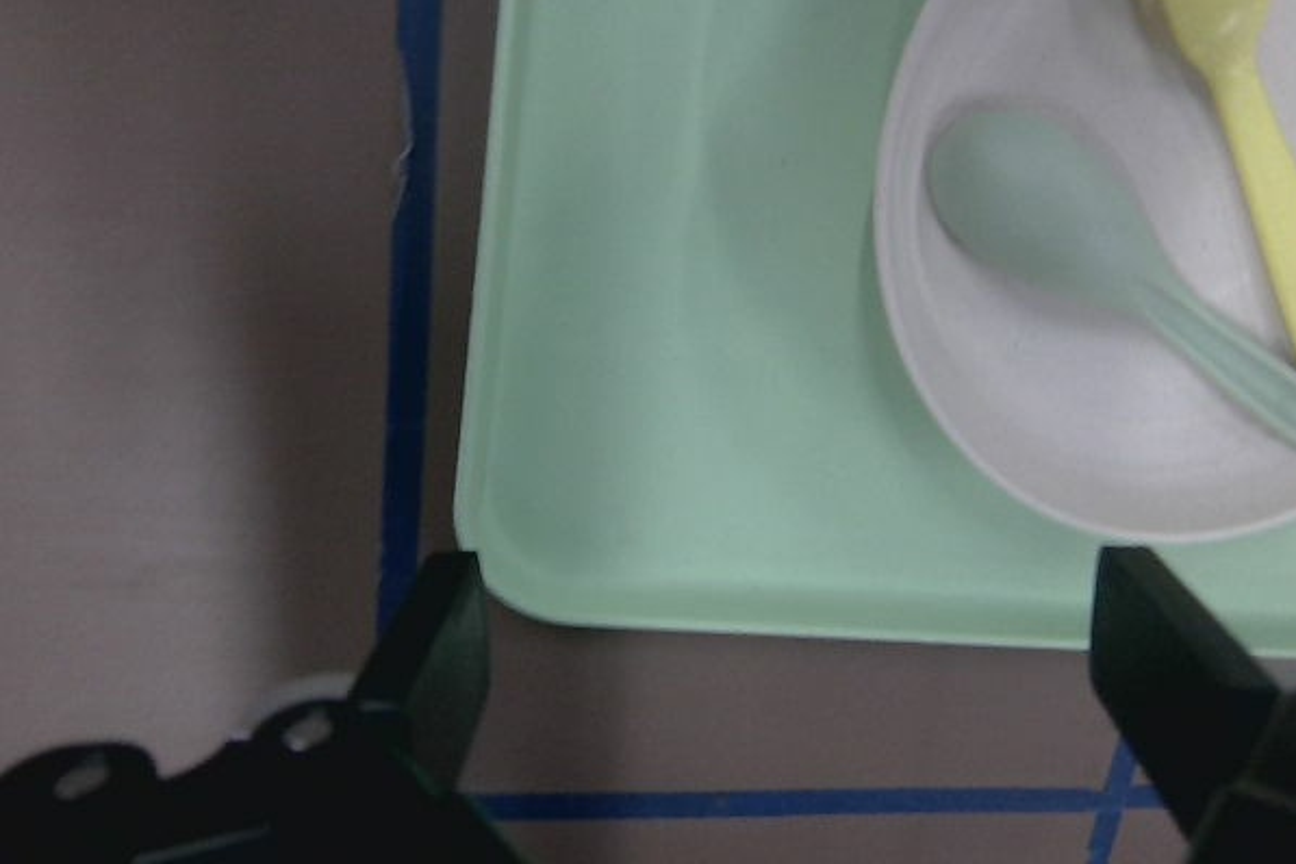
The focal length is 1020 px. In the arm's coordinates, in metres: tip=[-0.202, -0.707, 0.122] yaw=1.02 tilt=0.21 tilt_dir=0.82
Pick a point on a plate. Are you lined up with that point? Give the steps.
Plate: at (1058, 396)
Going straight down, the gripper lands at: (675, 380)
Gap right in the picture ≈ 0.109 m
Gap up in the picture ≈ -0.012 m
Picture right, in the arm's axes = (cos(yaw), sin(yaw)) = (cos(1.02), sin(1.02)) = (0.523, 0.852)
Picture up, in the arm's axes = (-sin(yaw), cos(yaw)) = (-0.852, 0.523)
Move = gap right × picture right + gap up × picture up = 0.109 × (0.523, 0.852) + (-0.012) × (-0.852, 0.523) = (0.067, 0.087) m
Target = tip + move = (-0.202, -0.707) + (0.067, 0.087) = (-0.135, -0.620) m
Length of the move = √(0.067² + 0.087²) = 0.110 m
Lined up (within 0.02 m)? 0.110 ≥ 0.02, so no
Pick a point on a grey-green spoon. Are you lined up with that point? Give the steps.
Grey-green spoon: at (1030, 200)
Going straight down, the gripper lands at: (675, 380)
Gap right in the picture ≈ 0.086 m
Gap up in the picture ≈ 0.047 m
Picture right, in the arm's axes = (cos(yaw), sin(yaw)) = (cos(1.02), sin(1.02)) = (0.523, 0.852)
Picture up, in the arm's axes = (-sin(yaw), cos(yaw)) = (-0.852, 0.523)
Move = gap right × picture right + gap up × picture up = 0.086 × (0.523, 0.852) + 0.047 × (-0.852, 0.523) = (0.005, 0.098) m
Target = tip + move = (-0.202, -0.707) + (0.005, 0.098) = (-0.197, -0.609) m
Length of the move = √(0.005² + 0.098²) = 0.098 m
Lined up (within 0.02 m)? 0.098 ≥ 0.02, so no
